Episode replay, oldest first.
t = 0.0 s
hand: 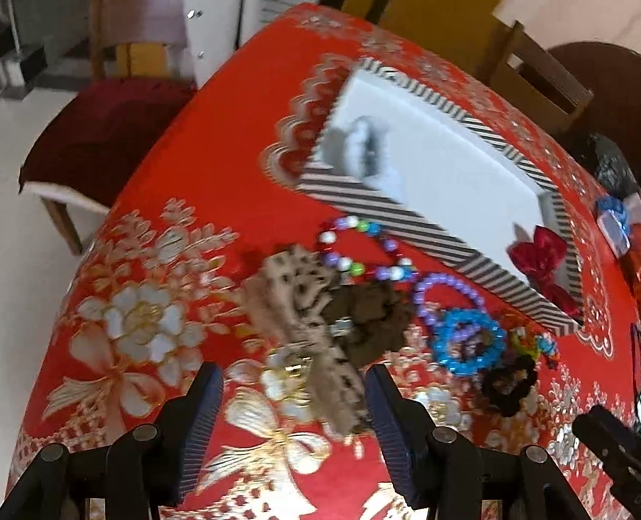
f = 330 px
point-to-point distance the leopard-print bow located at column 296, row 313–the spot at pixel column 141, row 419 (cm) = 10.8
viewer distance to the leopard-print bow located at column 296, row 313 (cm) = 18.2
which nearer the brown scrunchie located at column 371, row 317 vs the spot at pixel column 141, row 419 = spot at pixel column 141, row 419
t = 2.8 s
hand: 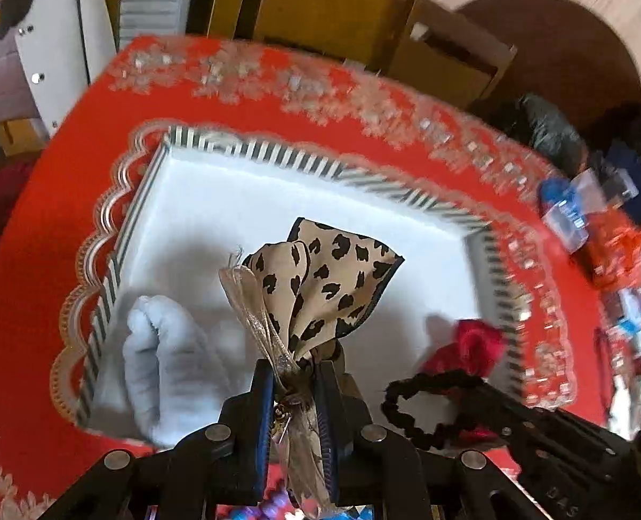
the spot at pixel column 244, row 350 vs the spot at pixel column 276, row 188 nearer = spot at pixel column 244, row 350
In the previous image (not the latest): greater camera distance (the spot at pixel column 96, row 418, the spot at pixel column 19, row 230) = spot at pixel column 19, row 230
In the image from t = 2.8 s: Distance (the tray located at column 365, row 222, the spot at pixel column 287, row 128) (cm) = 13.6
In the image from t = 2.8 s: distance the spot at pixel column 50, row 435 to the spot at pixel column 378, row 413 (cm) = 22.5
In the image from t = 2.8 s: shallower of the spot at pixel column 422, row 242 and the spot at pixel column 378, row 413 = spot at pixel column 378, row 413
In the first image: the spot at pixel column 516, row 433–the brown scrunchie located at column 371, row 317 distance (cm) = 18.4
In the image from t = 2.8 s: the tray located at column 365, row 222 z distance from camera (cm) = 29.8
